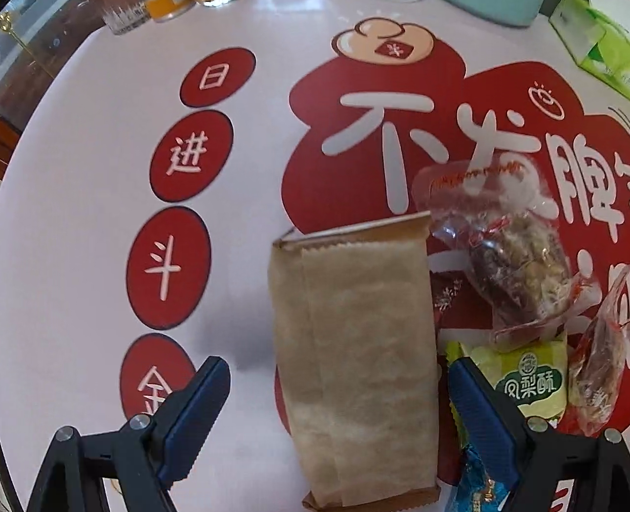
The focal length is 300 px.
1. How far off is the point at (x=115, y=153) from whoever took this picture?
Estimated at 16.5 cm.
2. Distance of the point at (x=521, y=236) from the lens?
That's 9.9 cm.
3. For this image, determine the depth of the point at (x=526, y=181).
Roughly 13.4 cm.
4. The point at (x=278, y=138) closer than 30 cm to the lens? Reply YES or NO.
YES
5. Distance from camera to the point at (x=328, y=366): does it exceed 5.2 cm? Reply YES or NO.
YES
